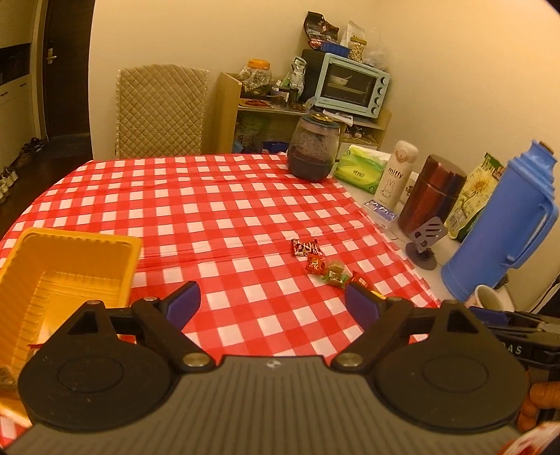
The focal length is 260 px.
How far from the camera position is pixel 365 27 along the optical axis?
125.5 centimetres

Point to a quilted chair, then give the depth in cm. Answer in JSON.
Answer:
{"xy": [161, 112], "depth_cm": 105.4}

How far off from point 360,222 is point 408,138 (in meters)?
0.957

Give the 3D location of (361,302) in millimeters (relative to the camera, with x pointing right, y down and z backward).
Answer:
(41, 38, -113)

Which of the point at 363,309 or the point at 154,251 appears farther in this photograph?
the point at 154,251

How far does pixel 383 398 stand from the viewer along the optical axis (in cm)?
4.4

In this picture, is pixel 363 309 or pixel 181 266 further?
pixel 181 266

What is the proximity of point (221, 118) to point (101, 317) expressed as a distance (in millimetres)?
1304

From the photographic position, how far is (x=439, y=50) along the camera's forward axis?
2.889 feet

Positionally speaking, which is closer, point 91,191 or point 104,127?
point 91,191

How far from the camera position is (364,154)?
0.706 meters

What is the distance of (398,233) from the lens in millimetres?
581

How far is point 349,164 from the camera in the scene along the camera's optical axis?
2.362ft

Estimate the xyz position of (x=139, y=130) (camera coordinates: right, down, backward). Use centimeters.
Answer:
(-62.3, -42.0, -105.1)

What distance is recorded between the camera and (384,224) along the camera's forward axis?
1.865 ft

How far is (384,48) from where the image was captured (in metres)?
1.173

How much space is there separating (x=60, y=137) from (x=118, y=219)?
3089mm

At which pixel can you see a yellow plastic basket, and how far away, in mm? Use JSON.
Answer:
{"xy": [67, 266], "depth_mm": 299}

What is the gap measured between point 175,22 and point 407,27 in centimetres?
124.9
